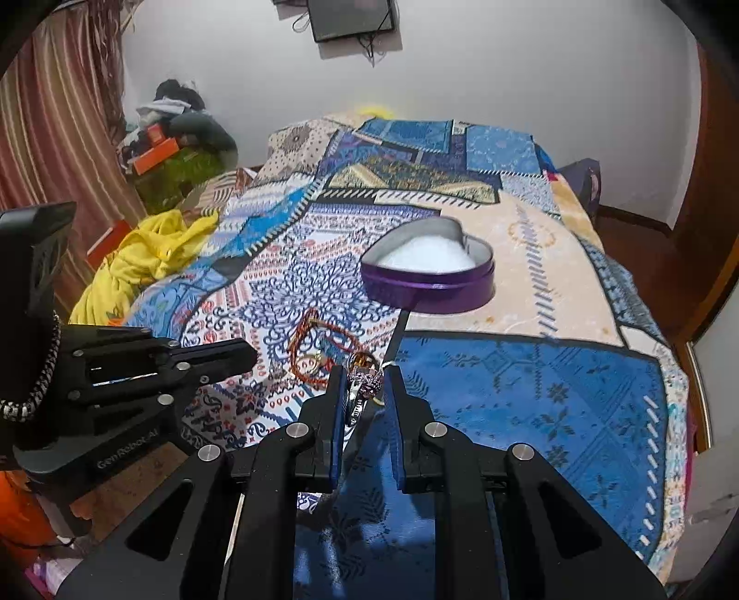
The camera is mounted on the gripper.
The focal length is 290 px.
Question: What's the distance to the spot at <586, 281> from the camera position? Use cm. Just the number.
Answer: 18.7

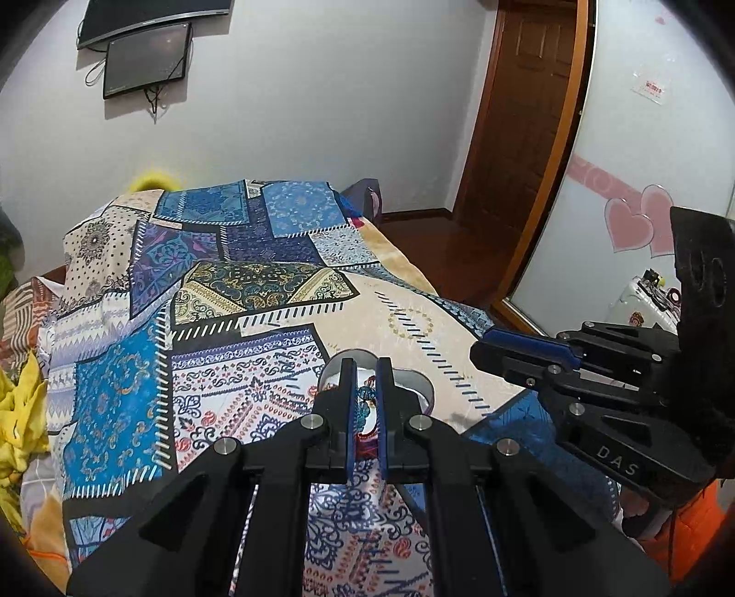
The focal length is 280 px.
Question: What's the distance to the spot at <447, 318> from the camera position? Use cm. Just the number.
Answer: 34.6

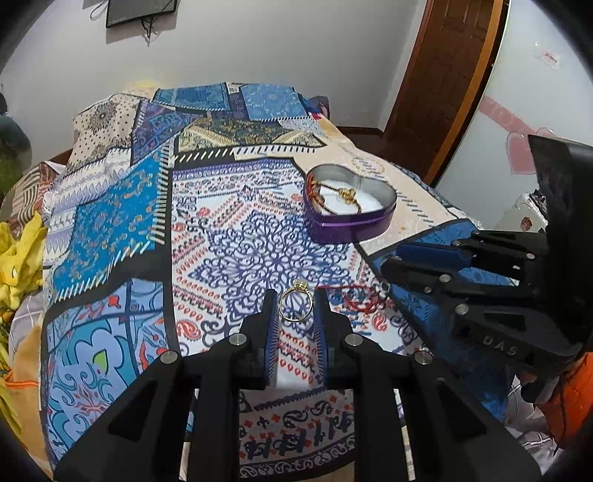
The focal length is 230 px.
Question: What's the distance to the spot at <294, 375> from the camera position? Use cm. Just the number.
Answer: 11.7

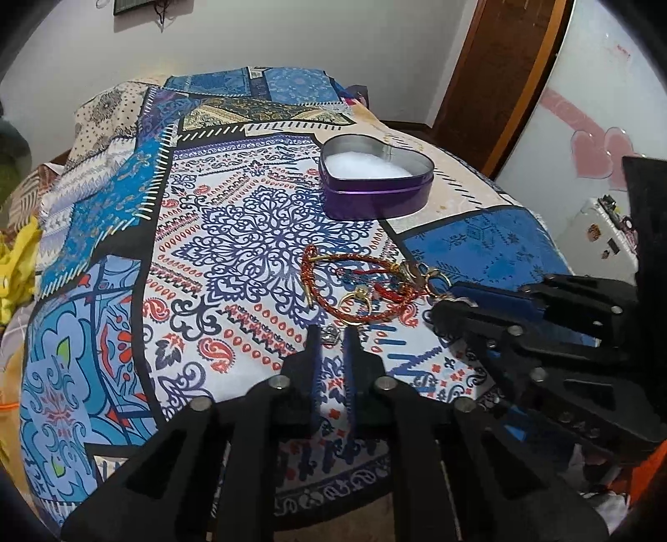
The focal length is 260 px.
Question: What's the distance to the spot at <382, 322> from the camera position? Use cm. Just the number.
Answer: 13.9

